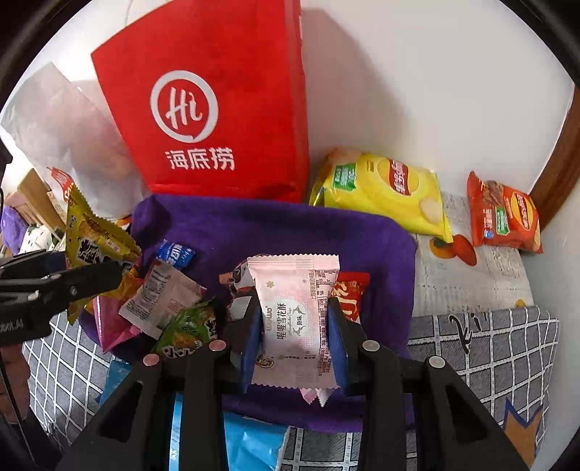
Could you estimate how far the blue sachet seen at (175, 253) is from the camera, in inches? It's 8.9 in away.
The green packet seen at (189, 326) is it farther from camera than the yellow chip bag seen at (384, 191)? no
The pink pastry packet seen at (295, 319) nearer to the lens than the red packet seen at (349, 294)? yes
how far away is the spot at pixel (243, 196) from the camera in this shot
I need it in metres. I'd say 0.252 m.
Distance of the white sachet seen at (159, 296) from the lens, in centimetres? I'd estimate 17.8 cm.
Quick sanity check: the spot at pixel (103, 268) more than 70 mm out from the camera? yes
